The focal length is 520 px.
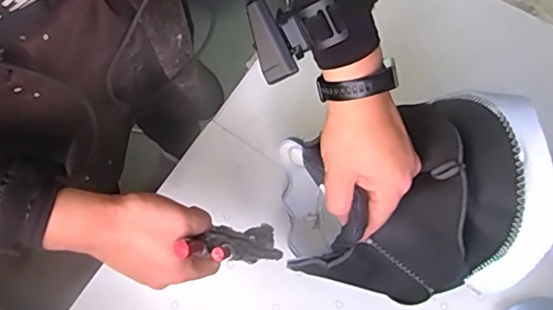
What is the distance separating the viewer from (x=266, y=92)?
70.2 cm

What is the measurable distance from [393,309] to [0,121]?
47.0 cm

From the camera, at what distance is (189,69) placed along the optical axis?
0.602 metres

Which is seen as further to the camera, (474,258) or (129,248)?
(474,258)

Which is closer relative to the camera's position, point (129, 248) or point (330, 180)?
point (129, 248)

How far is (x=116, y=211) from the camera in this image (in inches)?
16.24

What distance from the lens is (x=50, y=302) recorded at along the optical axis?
1.328 metres

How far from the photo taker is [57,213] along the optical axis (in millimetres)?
390

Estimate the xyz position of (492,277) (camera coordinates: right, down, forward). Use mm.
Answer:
(187, 107, 488)

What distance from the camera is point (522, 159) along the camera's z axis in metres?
0.427

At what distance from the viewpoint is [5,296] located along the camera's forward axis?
51.45 inches

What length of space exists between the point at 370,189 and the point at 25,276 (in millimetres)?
1190

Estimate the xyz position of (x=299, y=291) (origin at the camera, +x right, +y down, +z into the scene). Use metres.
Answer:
(0.023, 0.158, 0.624)

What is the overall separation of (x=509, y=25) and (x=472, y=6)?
0.057 metres

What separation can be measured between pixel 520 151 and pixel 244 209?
1.076 ft

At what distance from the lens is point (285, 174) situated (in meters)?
0.667

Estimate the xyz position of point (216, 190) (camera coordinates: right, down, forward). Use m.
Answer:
(-0.078, 0.043, 0.654)

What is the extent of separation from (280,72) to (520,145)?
0.196 meters

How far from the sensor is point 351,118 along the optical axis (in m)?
0.436

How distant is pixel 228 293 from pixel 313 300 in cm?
10.0
